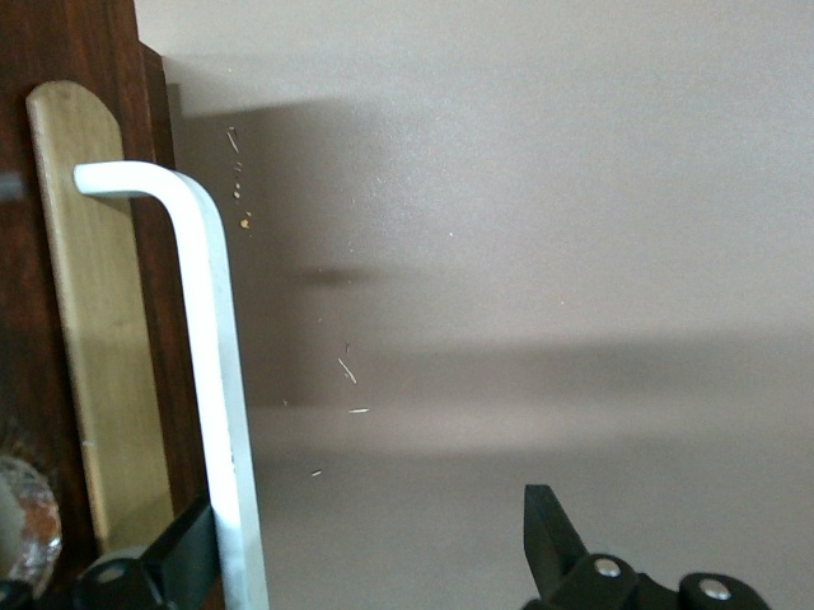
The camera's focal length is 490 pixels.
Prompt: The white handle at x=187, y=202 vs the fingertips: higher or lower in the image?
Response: Higher.

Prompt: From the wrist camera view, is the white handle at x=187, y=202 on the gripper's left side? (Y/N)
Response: Y.

